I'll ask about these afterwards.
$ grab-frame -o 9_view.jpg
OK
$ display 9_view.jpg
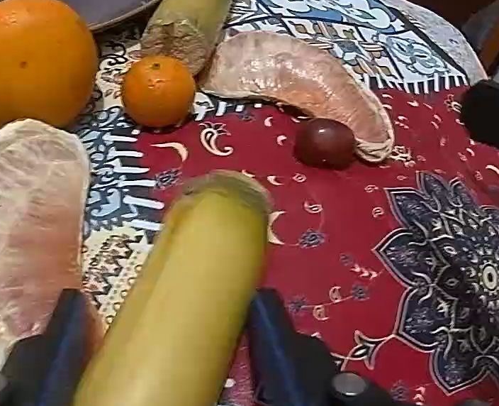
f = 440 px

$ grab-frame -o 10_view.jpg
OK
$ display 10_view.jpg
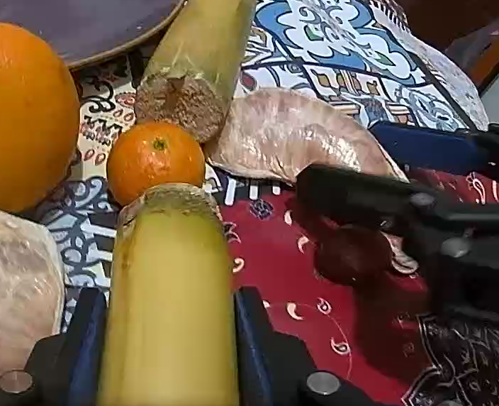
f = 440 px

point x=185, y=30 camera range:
168 millimetres
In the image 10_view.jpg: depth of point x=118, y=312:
97 millimetres
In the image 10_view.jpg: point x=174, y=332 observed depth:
92 millimetres
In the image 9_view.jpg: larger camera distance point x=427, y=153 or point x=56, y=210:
point x=427, y=153
